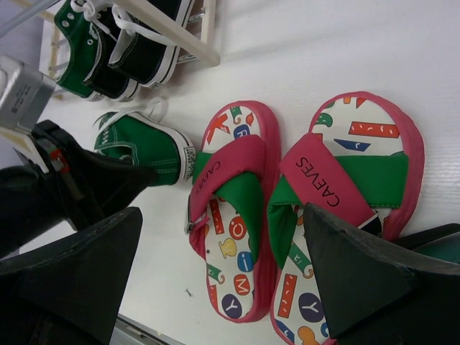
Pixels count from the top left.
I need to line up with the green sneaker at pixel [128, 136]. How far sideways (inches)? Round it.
Maybe 5 inches to the left.
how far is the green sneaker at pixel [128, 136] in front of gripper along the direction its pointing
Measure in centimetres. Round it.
The green sneaker at pixel [128, 136]: 18 centimetres.
